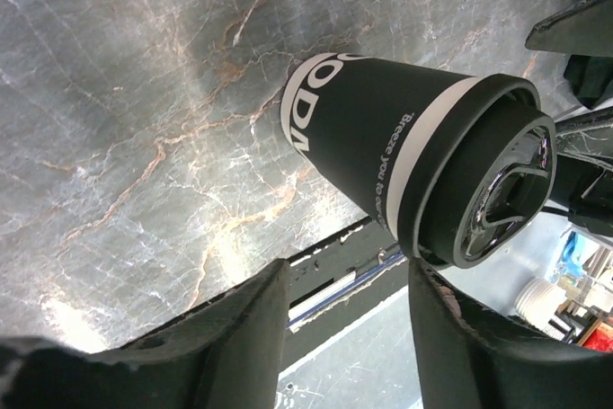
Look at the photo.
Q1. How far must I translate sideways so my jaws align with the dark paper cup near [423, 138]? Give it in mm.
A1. 28 mm right or so.

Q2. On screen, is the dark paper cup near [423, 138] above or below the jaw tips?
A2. The dark paper cup near [423, 138] appears above the jaw tips in the picture.

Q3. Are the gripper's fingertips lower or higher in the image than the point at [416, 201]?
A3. The gripper's fingertips are lower in the image.

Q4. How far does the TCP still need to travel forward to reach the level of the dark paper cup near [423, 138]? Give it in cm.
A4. The dark paper cup near [423, 138] is 3.0 cm ahead.

